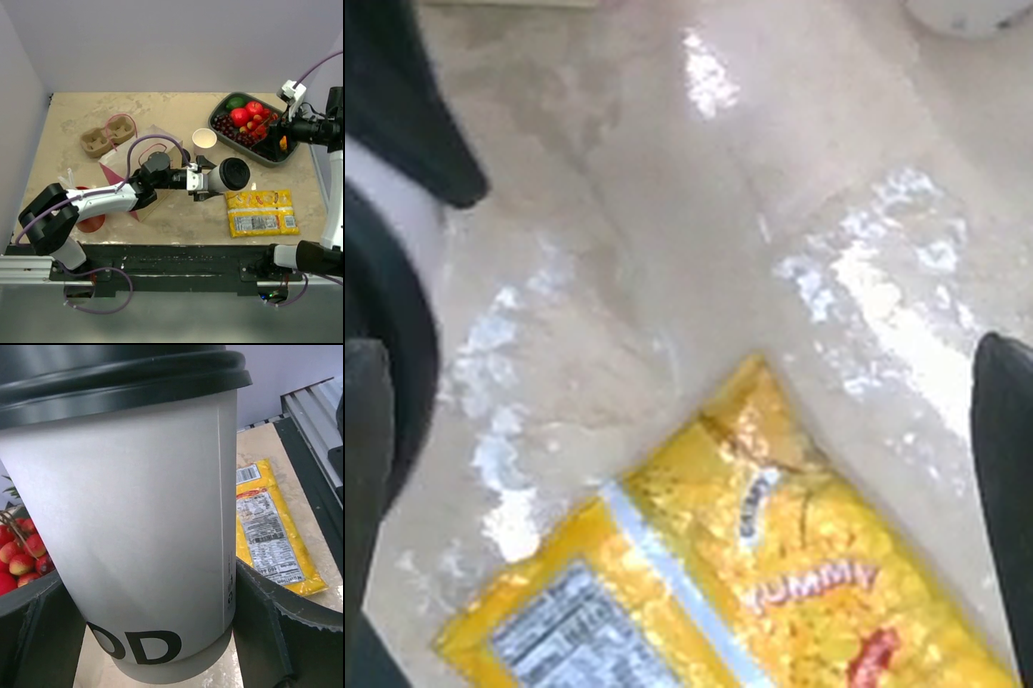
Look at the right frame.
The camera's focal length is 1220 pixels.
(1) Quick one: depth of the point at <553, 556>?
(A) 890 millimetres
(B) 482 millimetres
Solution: B
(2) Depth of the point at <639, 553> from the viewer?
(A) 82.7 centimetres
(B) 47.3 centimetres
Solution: B
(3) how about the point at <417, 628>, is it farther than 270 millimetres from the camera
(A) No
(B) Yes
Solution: B
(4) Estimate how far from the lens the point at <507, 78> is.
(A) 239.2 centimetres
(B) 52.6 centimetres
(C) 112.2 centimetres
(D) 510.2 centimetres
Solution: B
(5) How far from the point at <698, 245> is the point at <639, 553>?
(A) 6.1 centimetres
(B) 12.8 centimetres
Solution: B
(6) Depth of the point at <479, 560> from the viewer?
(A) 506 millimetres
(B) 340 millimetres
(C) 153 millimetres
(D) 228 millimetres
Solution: A
